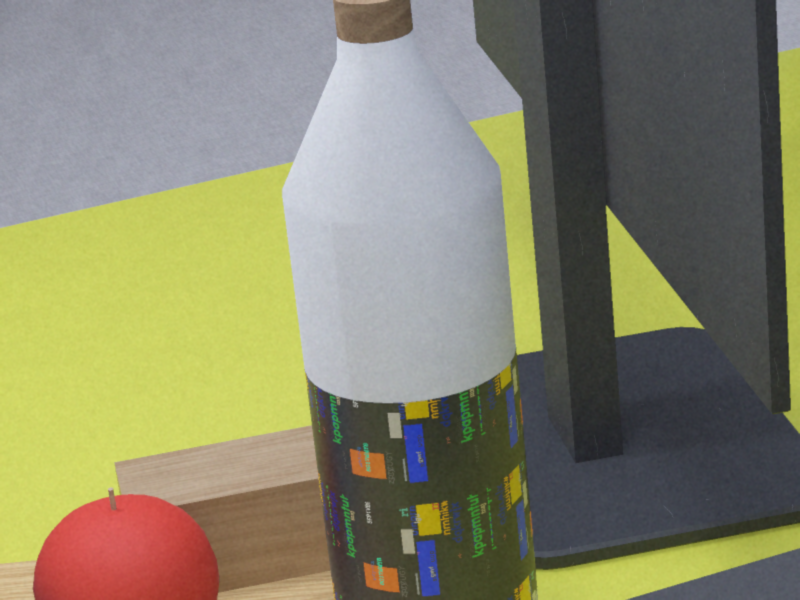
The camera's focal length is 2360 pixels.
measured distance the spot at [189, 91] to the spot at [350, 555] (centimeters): 281
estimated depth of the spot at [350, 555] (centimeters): 98
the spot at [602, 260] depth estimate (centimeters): 115
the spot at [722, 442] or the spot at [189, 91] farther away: spot at [189, 91]
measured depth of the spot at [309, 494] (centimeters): 111
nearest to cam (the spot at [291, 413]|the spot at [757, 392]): spot at [757, 392]
